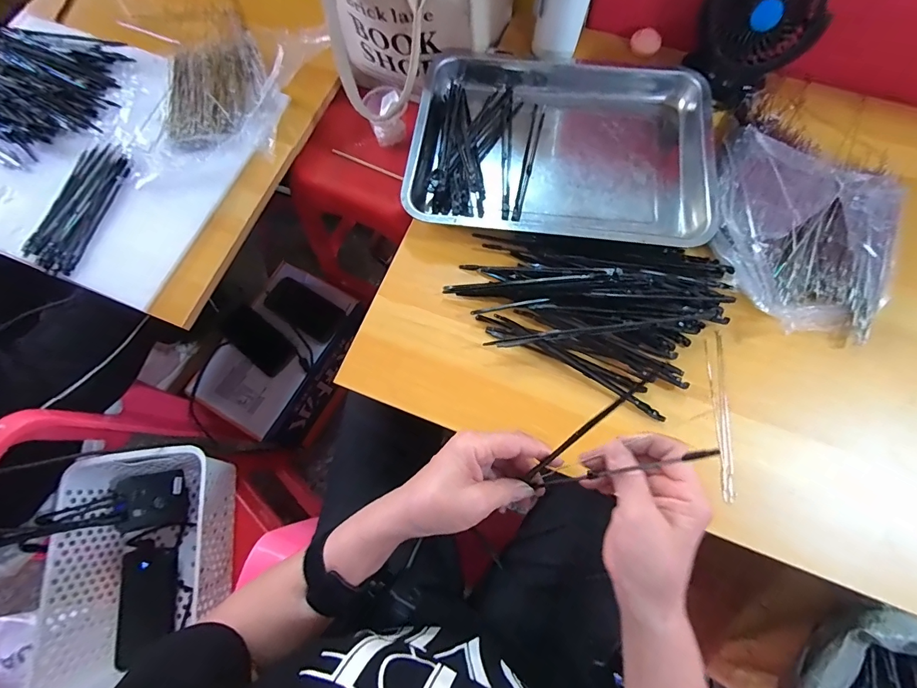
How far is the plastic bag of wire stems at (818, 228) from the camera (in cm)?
46.4
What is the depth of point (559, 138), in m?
0.488
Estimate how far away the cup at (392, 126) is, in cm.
61.7
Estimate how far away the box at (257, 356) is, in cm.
87.9
